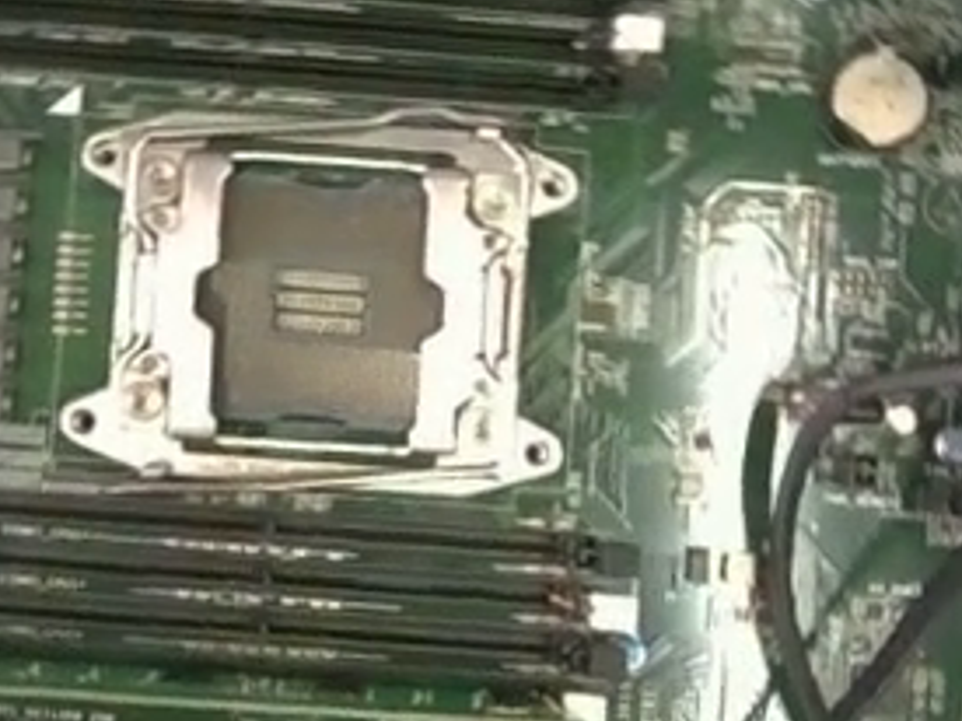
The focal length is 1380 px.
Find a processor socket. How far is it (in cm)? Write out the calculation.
Pixel: (323, 274)
Endpoints: (117, 286), (519, 308)
Apparent span = √((519 - 117)² + (308 - 286)²) = 403 px
Physical span ≈ 8.3 cm
Distance = focal length · physical span / apparent span = 1380 · 8.3 / 403 = 28.4 cm
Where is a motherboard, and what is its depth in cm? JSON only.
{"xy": [215, 313], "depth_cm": 28.7}
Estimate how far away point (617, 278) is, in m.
0.291
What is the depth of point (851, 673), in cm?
28.5
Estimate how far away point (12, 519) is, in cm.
28.6
